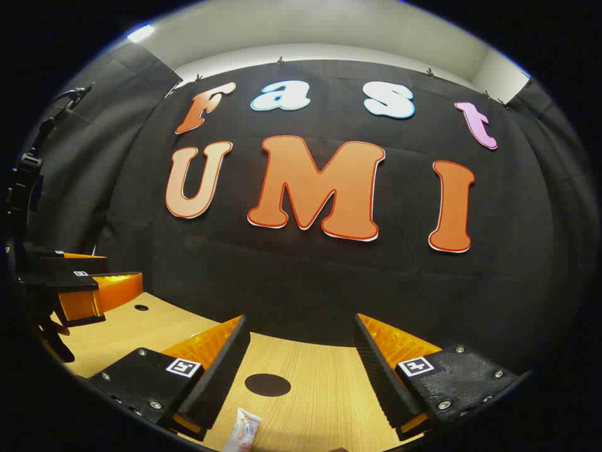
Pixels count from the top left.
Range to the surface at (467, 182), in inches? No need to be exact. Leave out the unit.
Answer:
16
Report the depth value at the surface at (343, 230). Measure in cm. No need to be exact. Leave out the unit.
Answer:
49
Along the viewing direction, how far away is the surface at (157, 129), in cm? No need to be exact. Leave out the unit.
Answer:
65
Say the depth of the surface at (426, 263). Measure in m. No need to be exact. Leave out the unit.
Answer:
0.44
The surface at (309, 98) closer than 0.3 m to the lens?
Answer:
No.
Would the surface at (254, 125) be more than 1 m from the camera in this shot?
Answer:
No.
